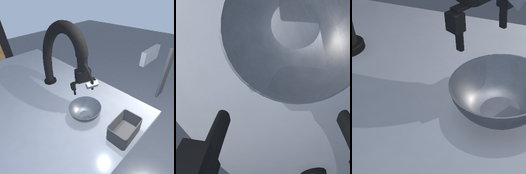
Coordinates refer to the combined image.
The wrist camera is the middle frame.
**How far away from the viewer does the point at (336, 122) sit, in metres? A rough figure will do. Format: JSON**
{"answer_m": 0.27}

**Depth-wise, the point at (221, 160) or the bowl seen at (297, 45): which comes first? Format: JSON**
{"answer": "bowl seen at (297, 45)"}

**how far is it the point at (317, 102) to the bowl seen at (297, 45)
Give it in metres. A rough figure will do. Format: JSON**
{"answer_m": 0.11}

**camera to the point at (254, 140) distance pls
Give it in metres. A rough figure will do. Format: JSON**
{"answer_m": 0.31}

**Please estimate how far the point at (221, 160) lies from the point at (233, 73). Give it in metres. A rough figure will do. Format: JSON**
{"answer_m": 0.29}

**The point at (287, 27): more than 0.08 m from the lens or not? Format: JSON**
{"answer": true}

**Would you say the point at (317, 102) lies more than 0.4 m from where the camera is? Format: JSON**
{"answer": false}

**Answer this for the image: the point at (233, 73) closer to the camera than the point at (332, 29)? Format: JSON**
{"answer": false}

